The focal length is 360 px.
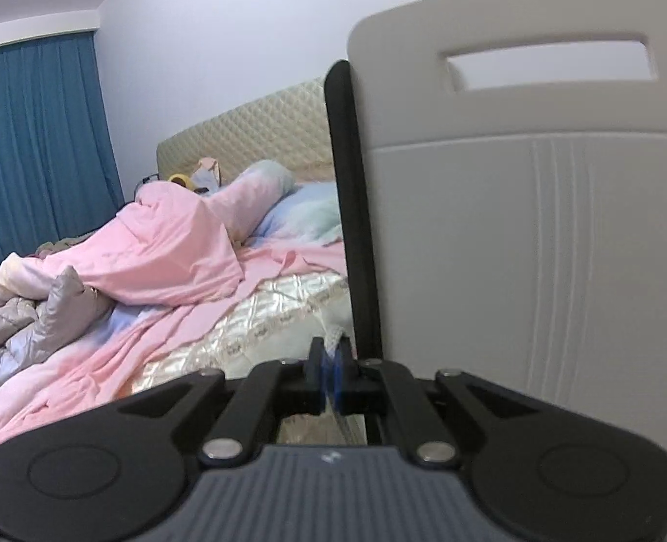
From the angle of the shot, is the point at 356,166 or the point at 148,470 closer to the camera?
the point at 148,470

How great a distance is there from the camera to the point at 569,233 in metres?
0.19

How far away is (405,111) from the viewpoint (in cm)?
23.2

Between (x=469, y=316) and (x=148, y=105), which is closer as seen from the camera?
(x=469, y=316)

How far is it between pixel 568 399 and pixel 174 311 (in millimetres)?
671

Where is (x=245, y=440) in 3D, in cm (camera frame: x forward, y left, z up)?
(6.0, 1.6, -3.1)

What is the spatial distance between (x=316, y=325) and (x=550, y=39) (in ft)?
1.69

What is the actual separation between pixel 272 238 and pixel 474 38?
84.7 centimetres

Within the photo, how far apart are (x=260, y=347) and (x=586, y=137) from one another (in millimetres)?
482

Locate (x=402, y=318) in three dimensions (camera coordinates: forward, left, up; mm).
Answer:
(285, -55, -38)

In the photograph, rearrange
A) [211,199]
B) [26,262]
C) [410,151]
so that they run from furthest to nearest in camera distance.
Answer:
[211,199] > [26,262] > [410,151]

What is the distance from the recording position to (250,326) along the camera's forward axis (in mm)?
559

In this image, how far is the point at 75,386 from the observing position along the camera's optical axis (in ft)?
1.42

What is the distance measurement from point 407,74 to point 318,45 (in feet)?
4.40

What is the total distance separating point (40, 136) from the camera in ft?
6.73

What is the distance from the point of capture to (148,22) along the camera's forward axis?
5.931 feet

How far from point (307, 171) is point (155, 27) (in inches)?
65.47

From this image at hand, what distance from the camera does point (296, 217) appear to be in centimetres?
95.6

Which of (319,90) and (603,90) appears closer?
(603,90)

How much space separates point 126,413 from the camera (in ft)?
0.22

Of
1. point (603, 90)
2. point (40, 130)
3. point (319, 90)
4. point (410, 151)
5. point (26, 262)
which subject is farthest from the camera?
point (40, 130)

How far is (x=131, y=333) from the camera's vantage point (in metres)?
0.59

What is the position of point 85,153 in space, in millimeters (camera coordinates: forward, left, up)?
(2378, 2052, 953)
